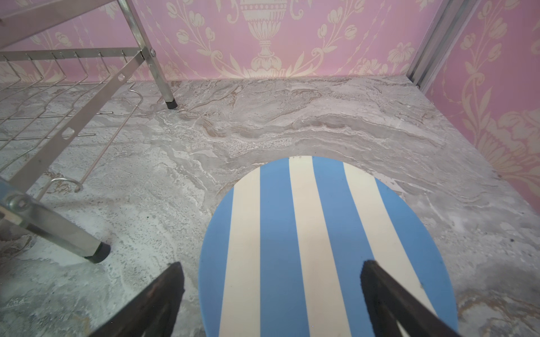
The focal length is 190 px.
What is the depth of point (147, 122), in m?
0.306
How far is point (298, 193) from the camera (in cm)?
21.1
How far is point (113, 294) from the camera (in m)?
0.157
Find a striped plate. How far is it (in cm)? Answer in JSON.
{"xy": [308, 216], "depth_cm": 19.3}
